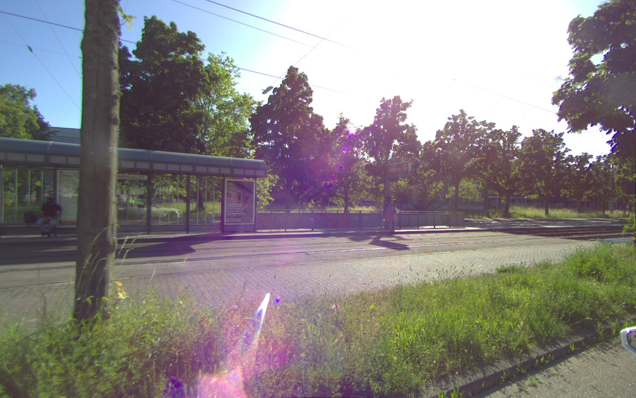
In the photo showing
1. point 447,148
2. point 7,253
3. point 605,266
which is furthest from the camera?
point 447,148

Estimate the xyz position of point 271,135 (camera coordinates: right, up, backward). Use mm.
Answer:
(-4064, 5240, -27075)

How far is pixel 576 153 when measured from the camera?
5916cm

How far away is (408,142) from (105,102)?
1341 inches

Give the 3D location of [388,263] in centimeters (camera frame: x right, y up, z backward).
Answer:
(147, -129, -707)

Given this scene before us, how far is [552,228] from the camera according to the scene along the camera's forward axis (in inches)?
898

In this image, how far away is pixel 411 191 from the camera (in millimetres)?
42360

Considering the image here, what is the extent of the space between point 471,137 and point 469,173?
649cm

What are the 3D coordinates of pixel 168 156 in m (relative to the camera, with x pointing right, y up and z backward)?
(-5.30, 1.52, -11.39)

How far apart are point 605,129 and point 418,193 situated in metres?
39.0

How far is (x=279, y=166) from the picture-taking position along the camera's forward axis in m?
28.8

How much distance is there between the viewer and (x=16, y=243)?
9006 millimetres

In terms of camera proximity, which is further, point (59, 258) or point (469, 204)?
point (469, 204)

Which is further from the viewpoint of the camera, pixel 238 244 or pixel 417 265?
pixel 238 244

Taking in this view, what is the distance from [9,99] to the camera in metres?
26.3

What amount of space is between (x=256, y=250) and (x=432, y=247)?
567 centimetres

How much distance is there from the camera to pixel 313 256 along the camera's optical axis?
8480mm

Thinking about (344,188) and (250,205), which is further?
(344,188)

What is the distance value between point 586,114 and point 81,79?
11111mm

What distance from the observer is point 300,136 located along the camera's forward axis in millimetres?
26997

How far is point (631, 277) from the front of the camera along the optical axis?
18.9 feet

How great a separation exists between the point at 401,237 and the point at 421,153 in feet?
95.8

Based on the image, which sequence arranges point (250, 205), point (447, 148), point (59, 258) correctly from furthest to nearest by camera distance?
point (447, 148), point (250, 205), point (59, 258)
